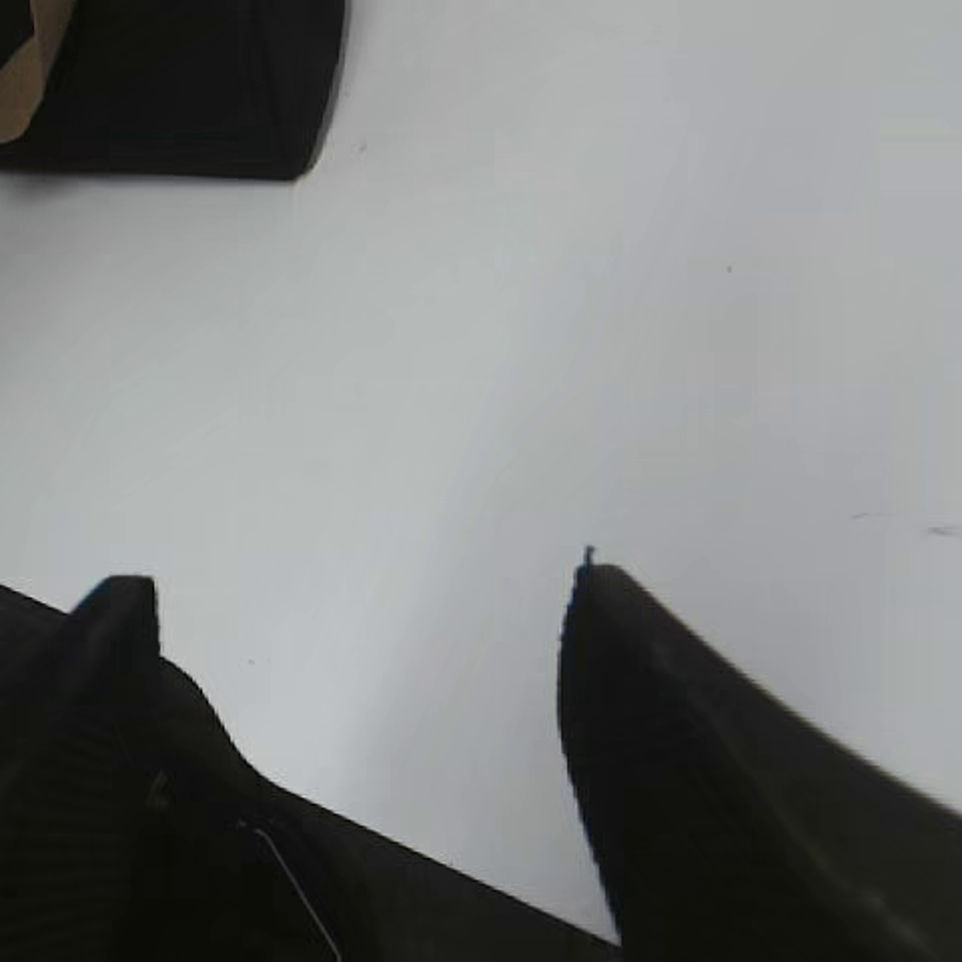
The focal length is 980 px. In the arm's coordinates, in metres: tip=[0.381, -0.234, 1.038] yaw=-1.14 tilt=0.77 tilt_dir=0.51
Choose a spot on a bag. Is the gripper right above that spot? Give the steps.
Bag: at (203, 89)
Where the gripper would land: (404, 746)
Offset right in the image ≈ -0.071 m
Offset up in the image ≈ 0.246 m
Image right, in the arm's axes = (cos(yaw), sin(yaw)) = (cos(-1.14), sin(-1.14)) = (0.418, -0.909)
Image up, in the arm's axes = (-sin(yaw), cos(yaw)) = (0.909, 0.418)
Move = offset right × image right + offset up × image up = -0.071 × (0.418, -0.909) + 0.246 × (0.909, 0.418) = (0.194, 0.167) m
Target = tip + move = (0.381, -0.234) + (0.194, 0.167) = (0.575, -0.067) m
Length of the move = √(0.194² + 0.167²) = 0.256 m
Lined up (within 0.02 m)? 0.256 ≥ 0.02, so no
